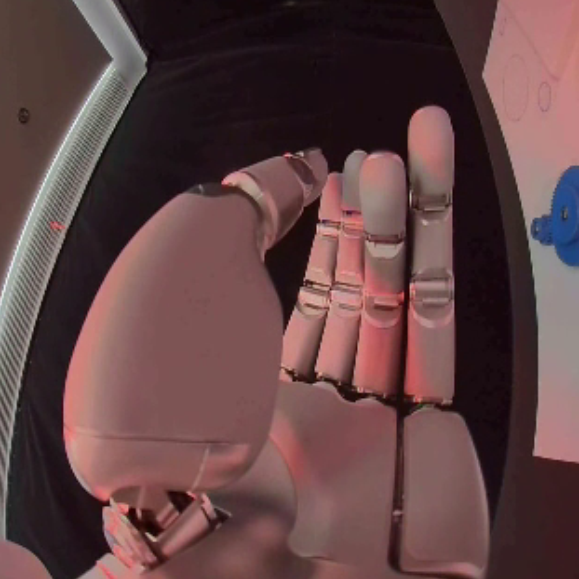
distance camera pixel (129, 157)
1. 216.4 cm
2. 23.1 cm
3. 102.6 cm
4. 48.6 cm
3. 102.6 cm
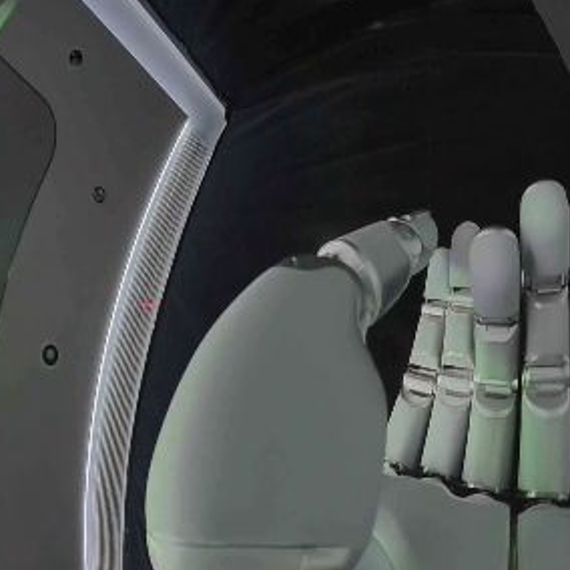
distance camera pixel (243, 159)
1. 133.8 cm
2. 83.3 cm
1. 133.8 cm
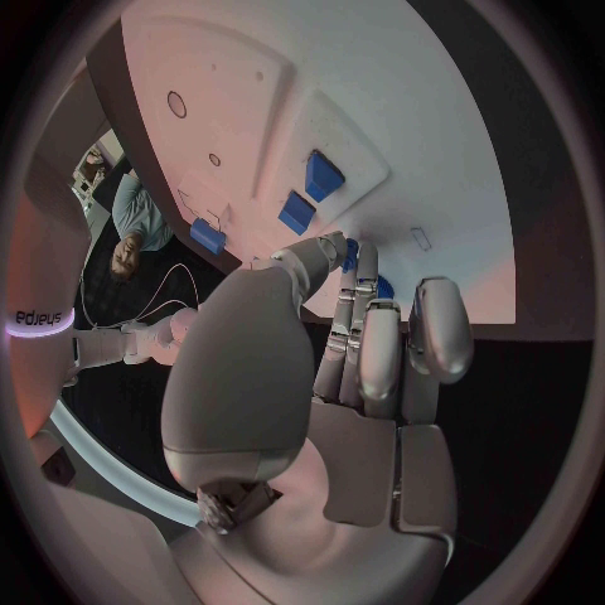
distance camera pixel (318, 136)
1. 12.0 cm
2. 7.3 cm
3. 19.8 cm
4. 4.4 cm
2. 7.3 cm
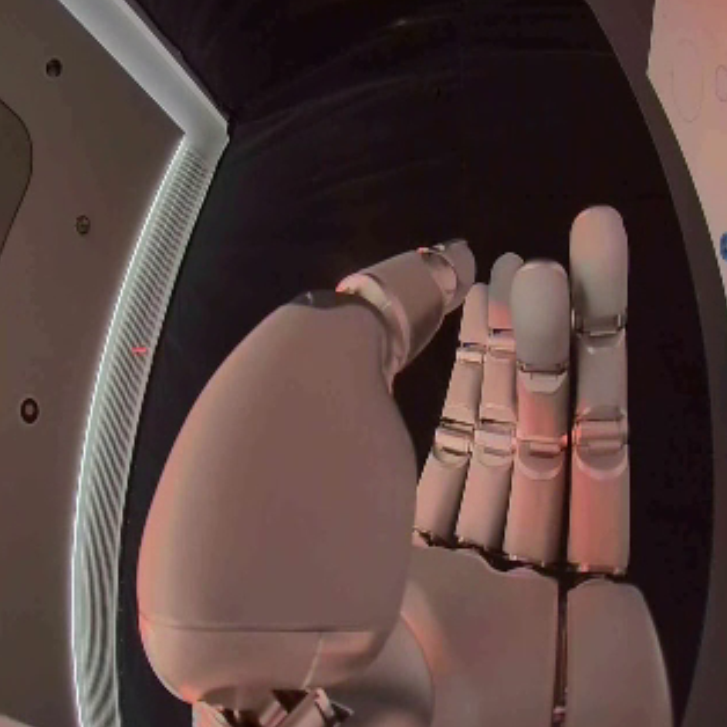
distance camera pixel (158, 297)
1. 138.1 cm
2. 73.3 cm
1. 138.1 cm
